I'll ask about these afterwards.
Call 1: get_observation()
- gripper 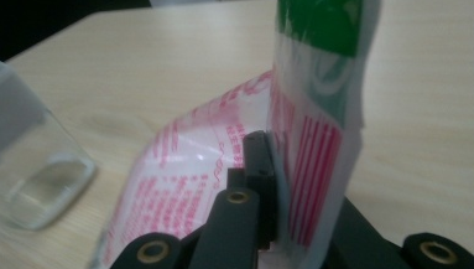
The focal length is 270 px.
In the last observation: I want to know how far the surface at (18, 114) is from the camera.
17.4 cm
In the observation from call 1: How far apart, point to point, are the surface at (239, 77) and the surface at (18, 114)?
21.0 cm
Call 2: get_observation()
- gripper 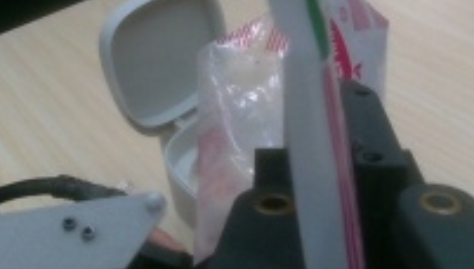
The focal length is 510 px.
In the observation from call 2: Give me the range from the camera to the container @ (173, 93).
30.0 cm
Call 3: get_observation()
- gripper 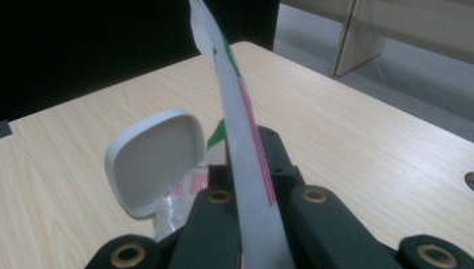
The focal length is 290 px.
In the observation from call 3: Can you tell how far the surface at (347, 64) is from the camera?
187.4 cm
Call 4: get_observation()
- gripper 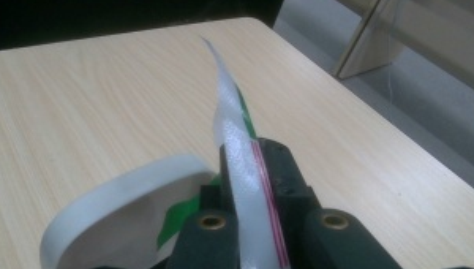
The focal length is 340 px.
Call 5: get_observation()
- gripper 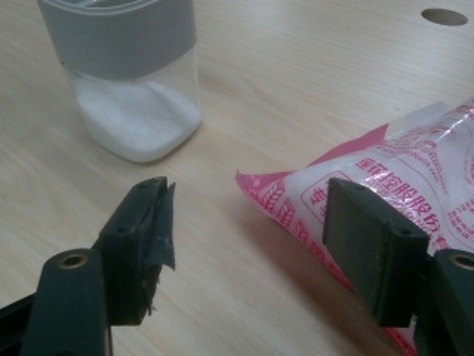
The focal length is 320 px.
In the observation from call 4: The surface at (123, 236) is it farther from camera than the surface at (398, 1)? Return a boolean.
false
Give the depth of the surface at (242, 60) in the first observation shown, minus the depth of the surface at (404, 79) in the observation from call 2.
-13.3 cm
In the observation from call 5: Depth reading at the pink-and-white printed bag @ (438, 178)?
15.4 cm
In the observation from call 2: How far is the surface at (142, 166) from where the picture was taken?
42.7 cm
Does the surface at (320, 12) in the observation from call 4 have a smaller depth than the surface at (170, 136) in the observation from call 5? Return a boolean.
false
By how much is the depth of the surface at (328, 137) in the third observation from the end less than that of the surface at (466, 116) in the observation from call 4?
151.3 cm
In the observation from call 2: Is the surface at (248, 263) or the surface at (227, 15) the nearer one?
the surface at (248, 263)
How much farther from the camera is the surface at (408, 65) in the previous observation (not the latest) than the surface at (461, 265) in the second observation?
217.1 cm
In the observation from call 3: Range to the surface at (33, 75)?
80.1 cm
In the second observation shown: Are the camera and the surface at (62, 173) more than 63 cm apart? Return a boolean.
false
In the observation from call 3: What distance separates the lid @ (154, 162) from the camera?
20.2 cm
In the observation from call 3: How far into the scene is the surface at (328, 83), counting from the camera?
58.8 cm
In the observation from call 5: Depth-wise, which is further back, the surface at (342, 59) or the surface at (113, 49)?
the surface at (342, 59)
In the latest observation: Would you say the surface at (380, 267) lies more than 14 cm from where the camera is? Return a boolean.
false
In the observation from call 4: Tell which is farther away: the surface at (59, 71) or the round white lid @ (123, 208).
the surface at (59, 71)
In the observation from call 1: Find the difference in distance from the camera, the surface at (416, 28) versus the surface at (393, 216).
15.4 cm
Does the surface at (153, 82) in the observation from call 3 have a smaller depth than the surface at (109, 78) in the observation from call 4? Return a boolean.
false
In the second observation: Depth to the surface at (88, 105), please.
49.0 cm
